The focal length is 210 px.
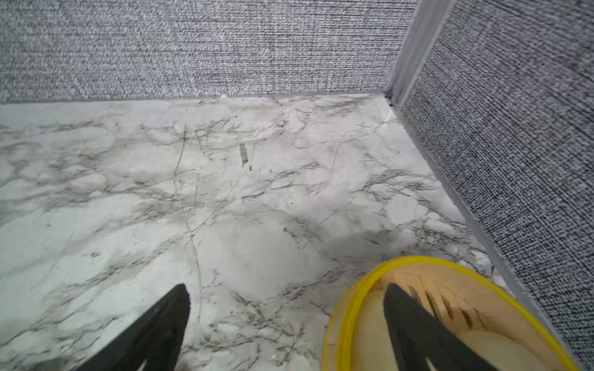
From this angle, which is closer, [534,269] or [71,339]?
[71,339]

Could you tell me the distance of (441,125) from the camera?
1.255ft

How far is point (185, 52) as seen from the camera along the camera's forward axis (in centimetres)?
38.8

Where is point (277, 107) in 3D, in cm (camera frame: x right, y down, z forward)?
(-2.1, -12.8, 39.9)

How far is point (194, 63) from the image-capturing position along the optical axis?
402mm

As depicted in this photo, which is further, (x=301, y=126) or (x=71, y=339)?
(x=301, y=126)

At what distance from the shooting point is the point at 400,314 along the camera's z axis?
82 mm

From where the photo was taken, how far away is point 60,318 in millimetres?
191

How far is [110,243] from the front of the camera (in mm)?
234

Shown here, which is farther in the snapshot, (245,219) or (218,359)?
(245,219)

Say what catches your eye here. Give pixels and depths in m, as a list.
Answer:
- yellow bowl [415, 260]: 0.174 m

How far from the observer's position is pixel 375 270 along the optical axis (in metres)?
0.170

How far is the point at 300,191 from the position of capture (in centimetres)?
28.7

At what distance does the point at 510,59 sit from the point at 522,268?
0.258m

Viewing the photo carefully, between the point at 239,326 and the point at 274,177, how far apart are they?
16.9 centimetres

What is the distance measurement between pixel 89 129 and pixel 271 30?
1.142 ft

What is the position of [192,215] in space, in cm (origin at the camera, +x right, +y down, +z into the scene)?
(-11.9, 4.2, 25.9)
